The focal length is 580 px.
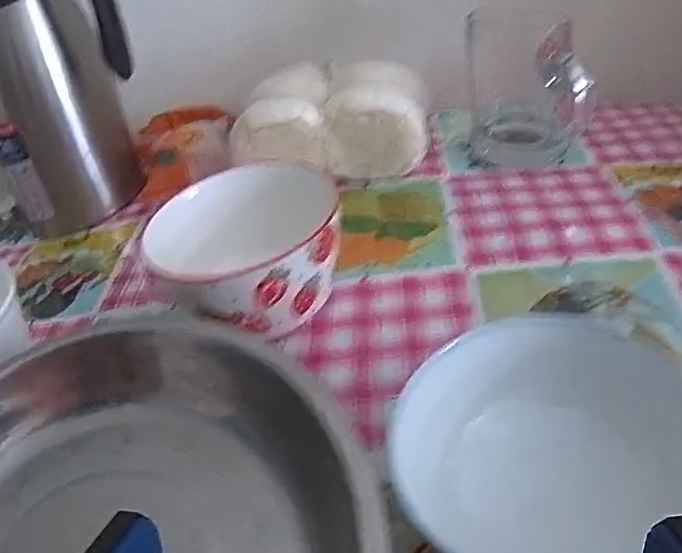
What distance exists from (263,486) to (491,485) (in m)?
0.086

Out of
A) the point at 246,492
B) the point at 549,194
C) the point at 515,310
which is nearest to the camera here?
the point at 246,492

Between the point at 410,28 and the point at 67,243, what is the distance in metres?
0.372

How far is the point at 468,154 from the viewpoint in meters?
0.465

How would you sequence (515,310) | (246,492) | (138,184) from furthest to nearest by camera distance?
(138,184) → (515,310) → (246,492)

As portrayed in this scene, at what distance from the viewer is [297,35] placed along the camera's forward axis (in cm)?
53.9

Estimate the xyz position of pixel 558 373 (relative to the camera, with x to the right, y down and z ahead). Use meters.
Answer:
(0.087, 0.038, 0.218)

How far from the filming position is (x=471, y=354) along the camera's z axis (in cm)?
22.0

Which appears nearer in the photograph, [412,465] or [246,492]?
[412,465]

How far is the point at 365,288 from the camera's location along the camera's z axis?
13.42 inches

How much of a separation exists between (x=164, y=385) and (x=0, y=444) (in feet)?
0.294

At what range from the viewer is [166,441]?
234 mm

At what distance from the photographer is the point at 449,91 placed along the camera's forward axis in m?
0.561

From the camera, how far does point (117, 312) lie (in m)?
0.369

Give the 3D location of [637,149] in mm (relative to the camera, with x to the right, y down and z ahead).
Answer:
(243, -112, 432)

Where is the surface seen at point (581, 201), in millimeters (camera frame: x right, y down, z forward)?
(166, -55, 380)

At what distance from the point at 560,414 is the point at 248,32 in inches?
18.76

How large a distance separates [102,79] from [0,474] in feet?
1.150

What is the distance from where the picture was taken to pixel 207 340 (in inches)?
9.32

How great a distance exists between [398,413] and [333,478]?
1.31 inches

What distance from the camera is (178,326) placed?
9.67 inches

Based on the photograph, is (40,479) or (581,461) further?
(40,479)

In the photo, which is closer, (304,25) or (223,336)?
(223,336)
